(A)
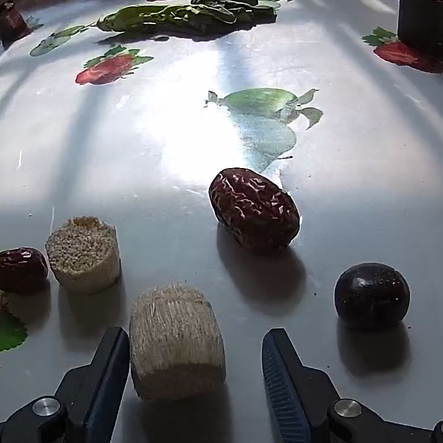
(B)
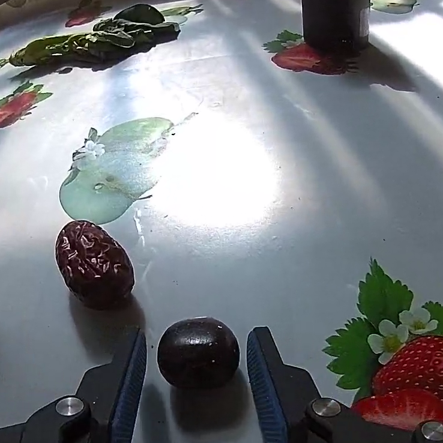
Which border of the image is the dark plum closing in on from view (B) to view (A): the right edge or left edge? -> right edge
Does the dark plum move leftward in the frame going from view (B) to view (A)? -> no
